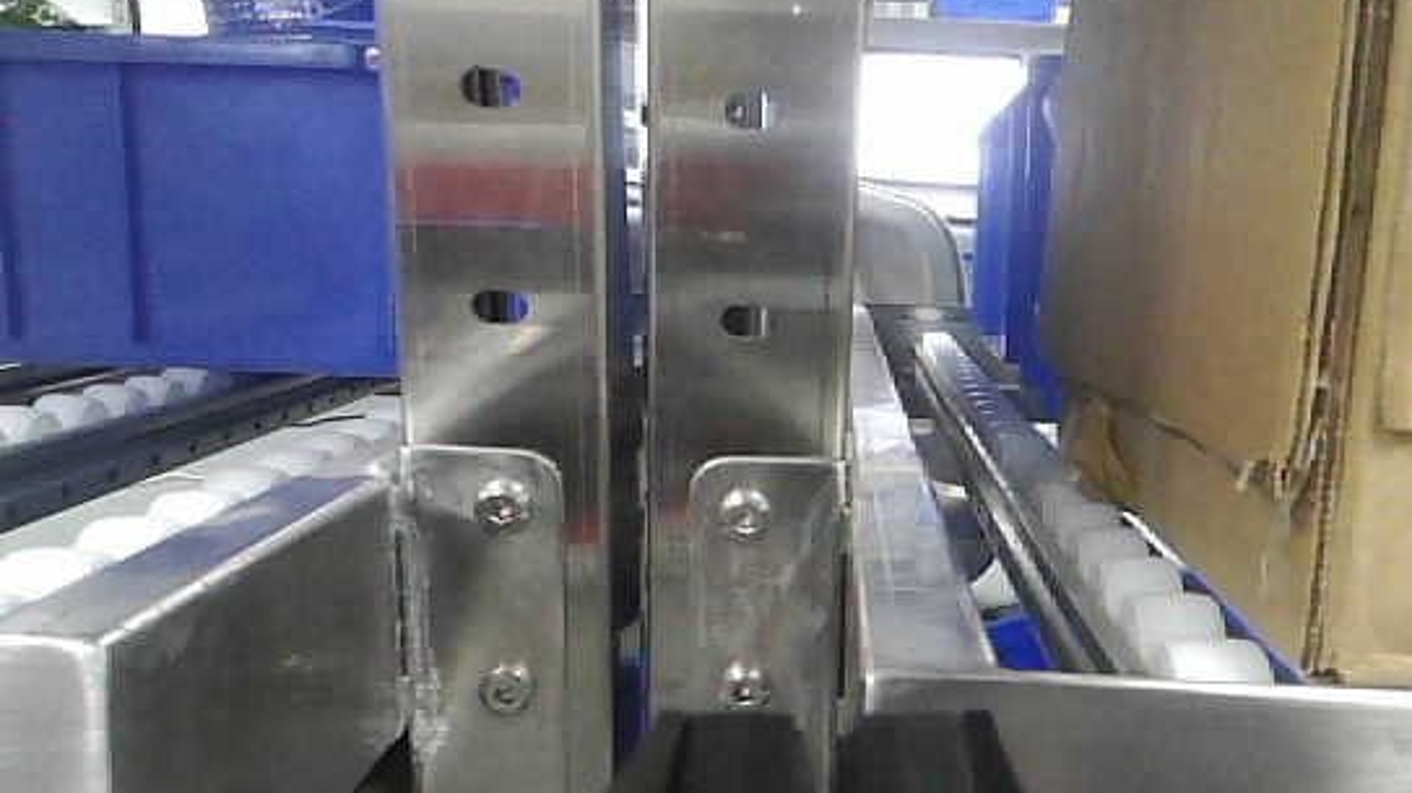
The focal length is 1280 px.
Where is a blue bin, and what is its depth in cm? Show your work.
Pixel: (193, 183)
Opposite edges: (198, 40), (198, 365)
Size in pixels = 365 - 40 = 325 px
True size ≈ 19.2 cm
Distance from the camera = focal length · true size / size in pixels = 1280 · 19.2 / 325 = 75.6 cm
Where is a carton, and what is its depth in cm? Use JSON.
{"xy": [1356, 305], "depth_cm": 24.9}
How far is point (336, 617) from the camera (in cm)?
28.1
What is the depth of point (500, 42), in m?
0.280
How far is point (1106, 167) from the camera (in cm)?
45.9
